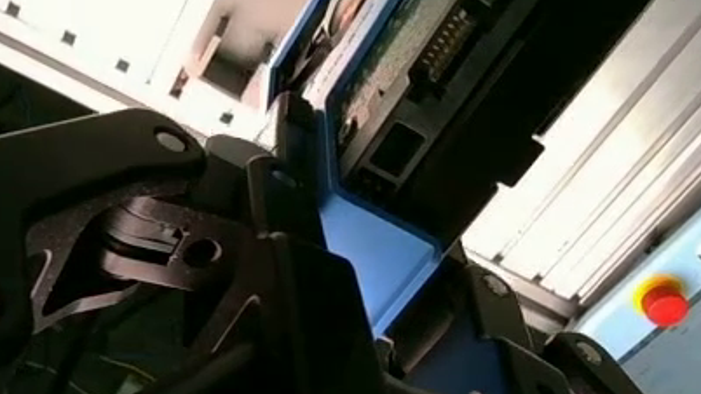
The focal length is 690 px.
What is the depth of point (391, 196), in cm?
12.8
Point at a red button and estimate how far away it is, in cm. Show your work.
Position in the image: (665, 304)
Edges: (649, 289), (680, 320)
Apparent size = sqrt((680 - 649)^2 + (320 - 289)^2) = 44 px
Actual size: about 3.1 cm
Distance from the camera = focal length * actual size / apparent size = 690 * 3.1 / 44 = 48.6 cm
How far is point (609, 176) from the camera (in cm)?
50.7
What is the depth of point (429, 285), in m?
0.14
